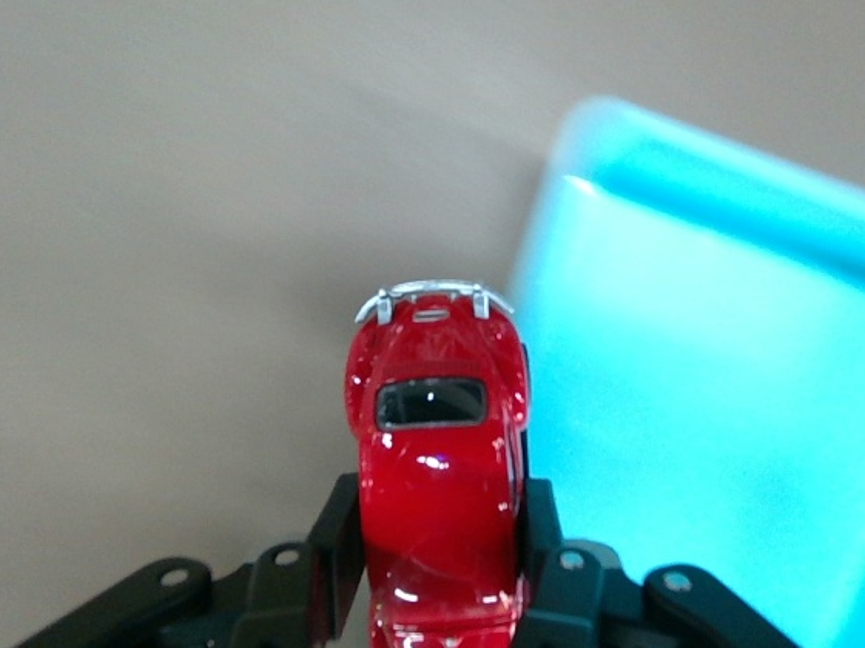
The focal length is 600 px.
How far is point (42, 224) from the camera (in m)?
0.281
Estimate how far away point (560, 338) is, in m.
0.296
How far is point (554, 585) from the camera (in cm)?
10.8
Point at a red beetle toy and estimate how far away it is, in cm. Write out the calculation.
Location: (438, 366)
Edge pixels: (360, 472), (523, 472)
Size in pixels = 523 - 360 = 163 px
Real size ~ 3.7 cm
Depth = focal length * real size / size in pixels = 600 * 3.7 / 163 = 13.6 cm
